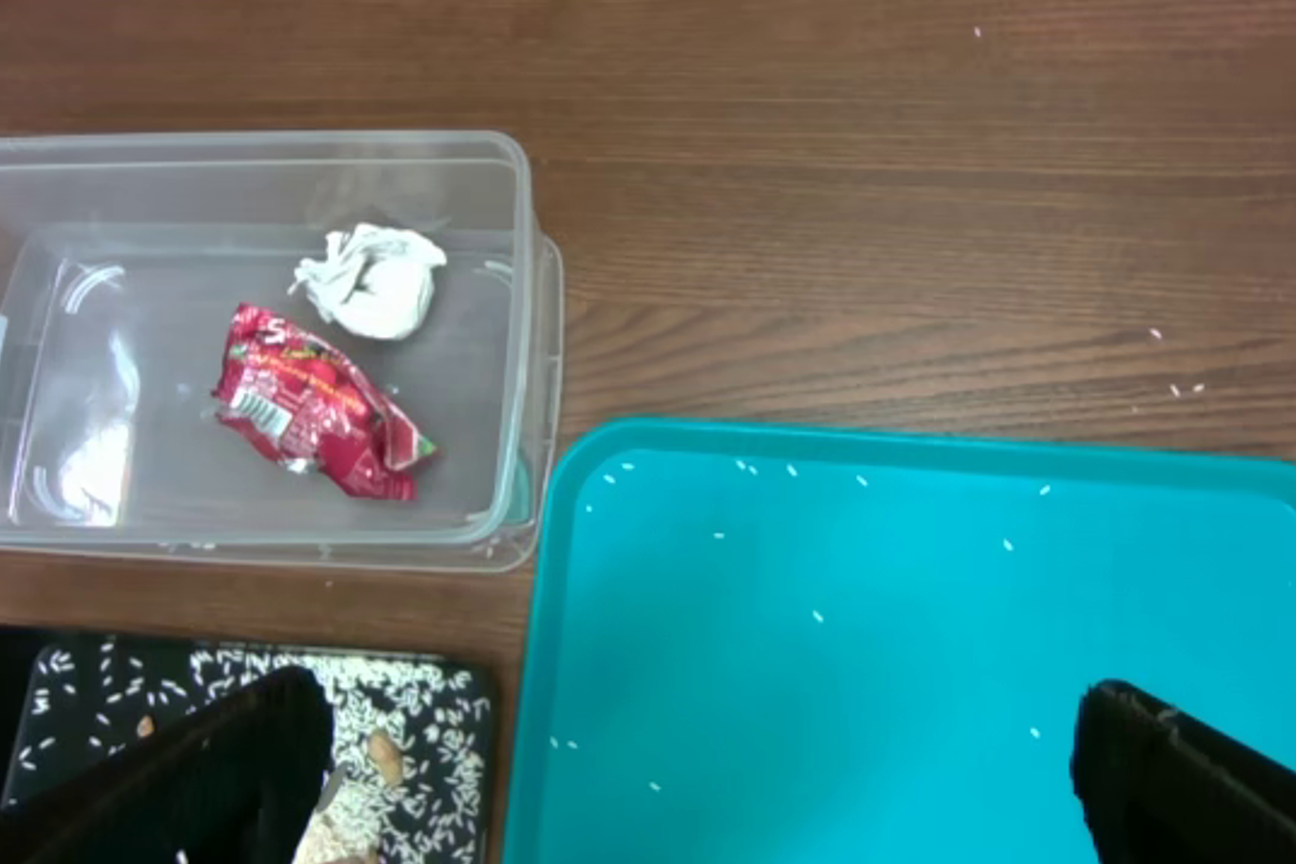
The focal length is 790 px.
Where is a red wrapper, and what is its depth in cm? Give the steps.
Position in the image: (317, 404)
Opposite edges: (224, 358), (410, 466)
Apparent size = √((410 - 224)² + (466 - 358)²) = 215 px
Physical size ≈ 11.3 cm
Distance from the camera = focal length × physical size / apparent size = 790 × 11.3 / 215 = 41.5 cm
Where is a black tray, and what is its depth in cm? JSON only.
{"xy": [76, 698], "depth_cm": 40.2}
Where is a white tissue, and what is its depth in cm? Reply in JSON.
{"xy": [377, 276], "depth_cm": 41.3}
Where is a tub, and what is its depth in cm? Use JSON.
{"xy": [522, 288], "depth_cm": 33.6}
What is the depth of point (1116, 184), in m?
0.45
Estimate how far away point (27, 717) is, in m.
0.40
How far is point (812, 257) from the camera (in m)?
0.44
